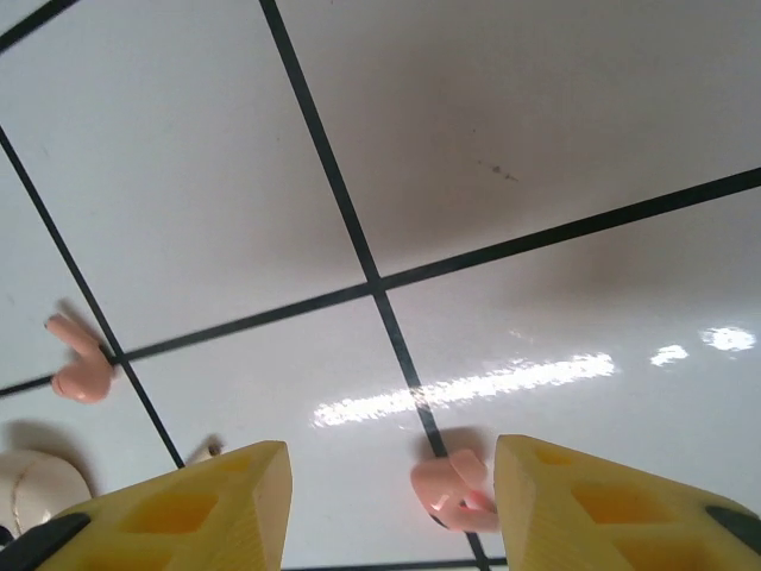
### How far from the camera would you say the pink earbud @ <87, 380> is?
15.8 cm.

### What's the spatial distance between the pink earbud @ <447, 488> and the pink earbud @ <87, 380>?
12.4 cm.

